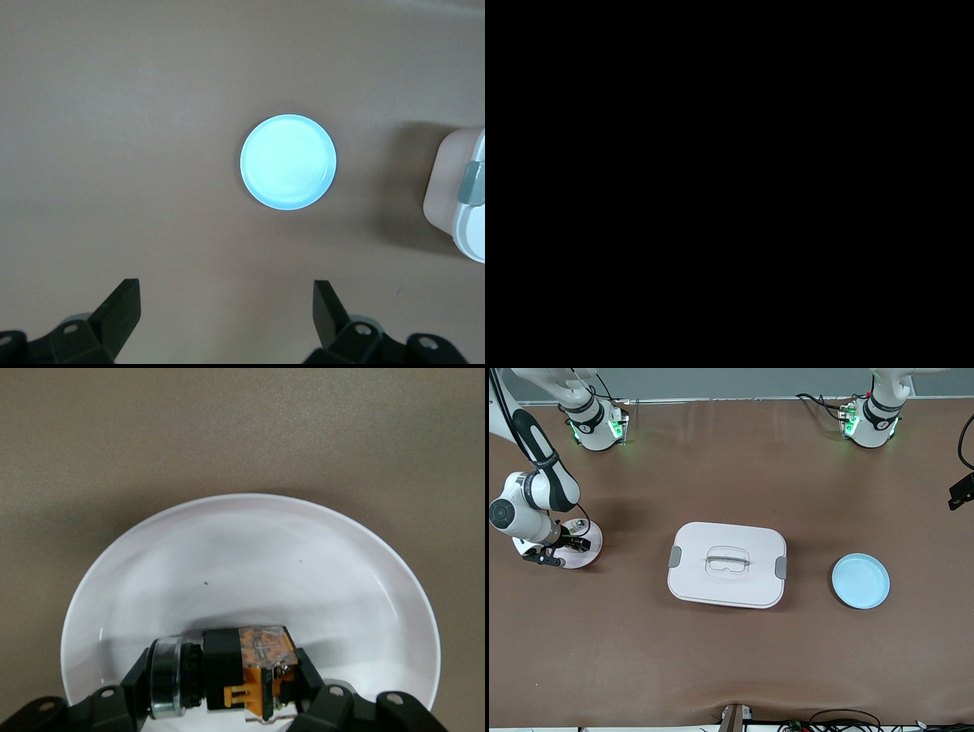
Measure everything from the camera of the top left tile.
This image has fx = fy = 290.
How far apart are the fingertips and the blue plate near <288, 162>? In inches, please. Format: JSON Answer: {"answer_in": 17}
